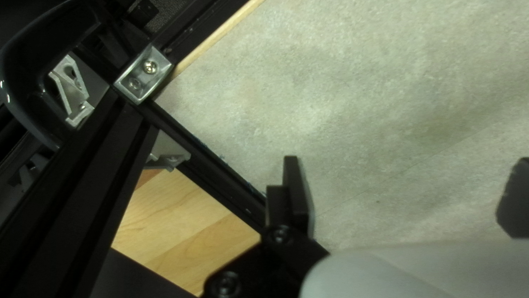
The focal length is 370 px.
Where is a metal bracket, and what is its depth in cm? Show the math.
Pixel: (146, 73)
Endpoints: (125, 95), (163, 54)
Size in the image = √((163 - 125)² + (95 - 54)²) = 56 px
True size ≈ 3.4 cm
Depth = focal length · true size / size in the image = 370 · 3.4 / 56 = 22.5 cm
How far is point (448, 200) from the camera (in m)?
0.307
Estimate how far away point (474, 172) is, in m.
0.288
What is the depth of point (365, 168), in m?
0.285
